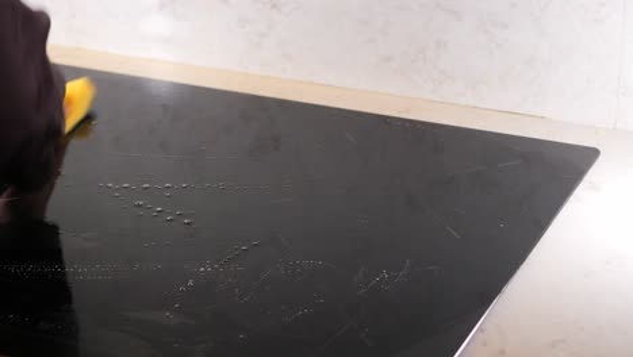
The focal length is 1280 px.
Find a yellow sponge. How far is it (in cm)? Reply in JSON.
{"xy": [77, 102], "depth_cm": 128.5}
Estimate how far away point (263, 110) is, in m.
1.325
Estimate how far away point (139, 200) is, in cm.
113.7
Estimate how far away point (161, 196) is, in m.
1.146
